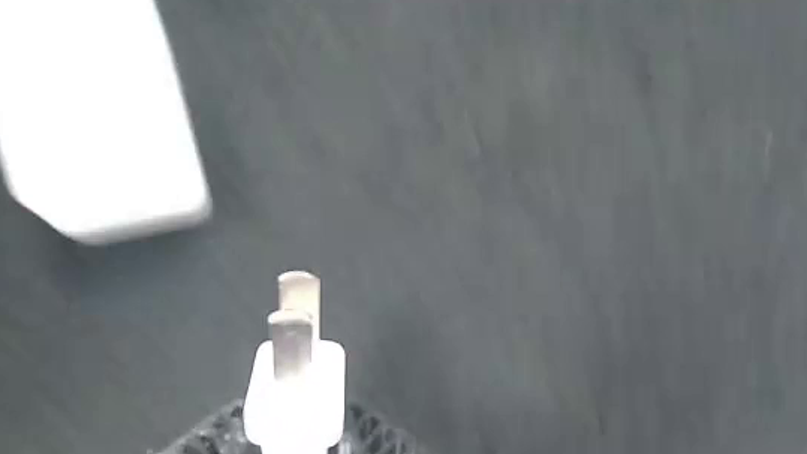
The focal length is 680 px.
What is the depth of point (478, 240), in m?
0.15
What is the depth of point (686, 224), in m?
0.16
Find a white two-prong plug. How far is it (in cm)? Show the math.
Location: (295, 406)
Edge pixels: (245, 406), (342, 428)
Apparent span = √((342 − 245)² + (428 − 406)²) = 99 px
Actual span ≈ 1.8 cm
Distance from the camera = focal length × actual span ÷ apparent span = 680 × 1.8 ÷ 99 = 12.4 cm
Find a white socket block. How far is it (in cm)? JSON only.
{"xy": [77, 101], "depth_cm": 13.8}
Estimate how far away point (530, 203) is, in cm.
15.5
